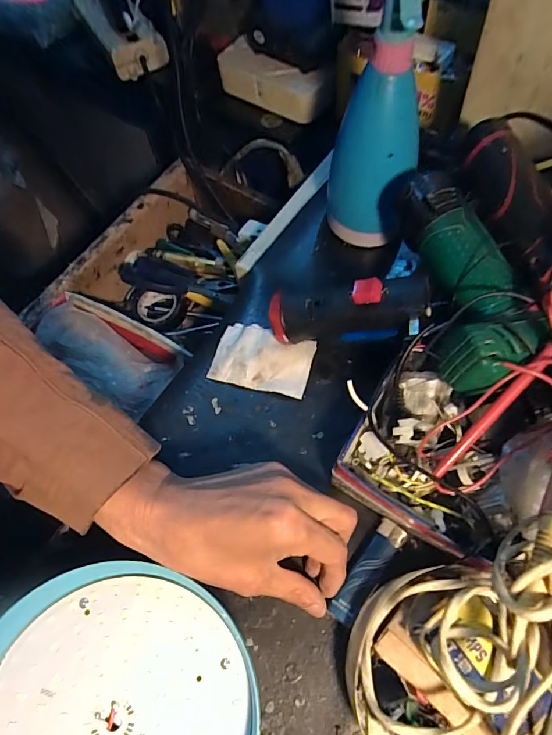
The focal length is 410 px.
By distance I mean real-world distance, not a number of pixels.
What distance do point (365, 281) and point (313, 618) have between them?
0.836 feet

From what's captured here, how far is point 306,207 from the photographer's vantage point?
48.7 centimetres

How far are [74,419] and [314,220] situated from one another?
322 mm

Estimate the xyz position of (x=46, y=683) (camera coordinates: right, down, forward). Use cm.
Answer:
(-14.4, 20.0, 23.6)

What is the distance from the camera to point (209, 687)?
0.224 m

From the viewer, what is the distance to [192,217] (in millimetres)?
671

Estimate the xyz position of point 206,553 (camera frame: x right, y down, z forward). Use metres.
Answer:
(-0.041, 0.113, 0.231)

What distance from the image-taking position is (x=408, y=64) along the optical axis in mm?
356

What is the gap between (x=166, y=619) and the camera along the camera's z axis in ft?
0.812

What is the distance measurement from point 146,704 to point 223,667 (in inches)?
1.99

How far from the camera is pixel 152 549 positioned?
240mm

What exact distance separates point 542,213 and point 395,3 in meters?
0.168

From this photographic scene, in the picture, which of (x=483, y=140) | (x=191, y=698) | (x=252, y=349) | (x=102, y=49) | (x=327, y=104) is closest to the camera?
(x=191, y=698)

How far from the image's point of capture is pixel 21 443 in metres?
0.234

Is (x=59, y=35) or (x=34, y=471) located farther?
(x=59, y=35)

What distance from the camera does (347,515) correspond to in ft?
0.857

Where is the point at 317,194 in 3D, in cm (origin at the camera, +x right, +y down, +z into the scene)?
(5.0, -17.7, 49.1)

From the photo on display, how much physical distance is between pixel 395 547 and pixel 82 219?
92.7 centimetres

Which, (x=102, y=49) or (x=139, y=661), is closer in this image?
(x=139, y=661)

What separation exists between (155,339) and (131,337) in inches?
1.63

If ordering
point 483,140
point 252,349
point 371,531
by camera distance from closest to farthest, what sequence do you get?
point 371,531 < point 483,140 < point 252,349

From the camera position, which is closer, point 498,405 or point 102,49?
point 498,405

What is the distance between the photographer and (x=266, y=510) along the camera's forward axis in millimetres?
229
